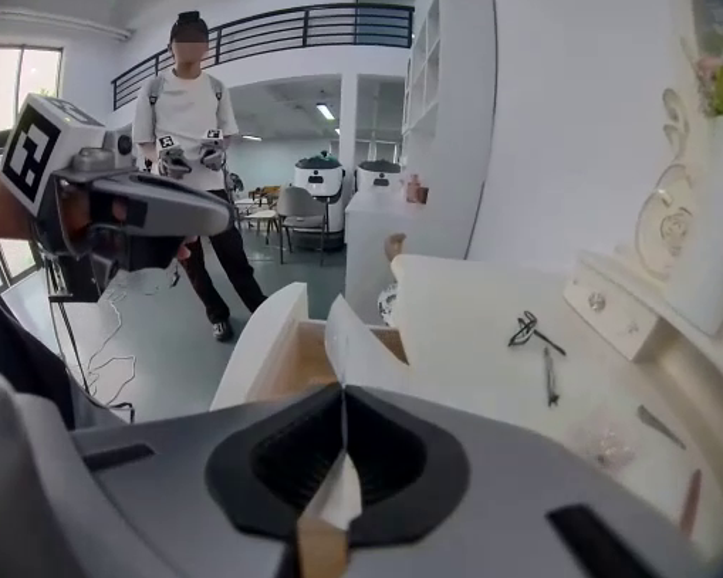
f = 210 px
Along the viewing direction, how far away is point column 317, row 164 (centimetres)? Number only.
209

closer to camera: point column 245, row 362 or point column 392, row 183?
point column 245, row 362

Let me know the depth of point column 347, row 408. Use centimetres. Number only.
10

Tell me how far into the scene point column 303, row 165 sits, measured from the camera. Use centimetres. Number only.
209

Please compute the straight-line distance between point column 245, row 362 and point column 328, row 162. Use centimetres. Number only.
243

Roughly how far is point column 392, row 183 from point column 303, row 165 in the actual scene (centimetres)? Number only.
100

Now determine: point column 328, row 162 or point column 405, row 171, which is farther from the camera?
point column 328, row 162

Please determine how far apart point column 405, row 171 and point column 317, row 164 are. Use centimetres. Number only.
116

